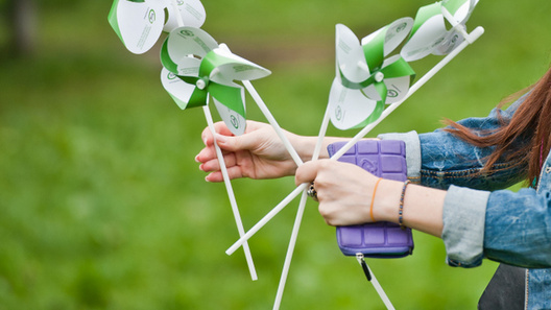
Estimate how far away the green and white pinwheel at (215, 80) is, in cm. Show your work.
Edges: (170, 31), (265, 77)
True size ≈ 12.9 cm
Size in the image = sqrt((265 - 170)^2 + (77 - 31)^2) = 106 px
Focal length ≈ 4000 px
Distance = focal length * true size / size in the image = 4000 * 12.9 / 106 = 486.8 cm
